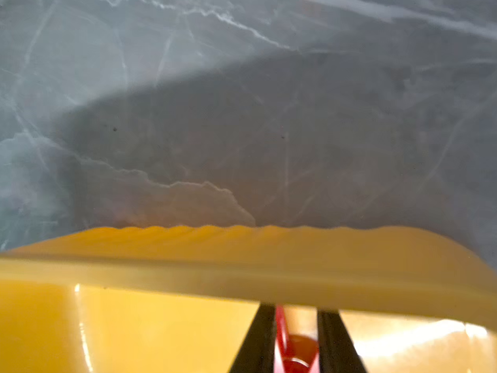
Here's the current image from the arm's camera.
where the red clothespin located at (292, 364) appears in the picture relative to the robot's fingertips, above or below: below
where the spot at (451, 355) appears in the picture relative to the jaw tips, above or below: below
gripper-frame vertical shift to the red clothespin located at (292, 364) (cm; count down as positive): 4.6
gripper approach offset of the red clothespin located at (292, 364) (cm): 0.8
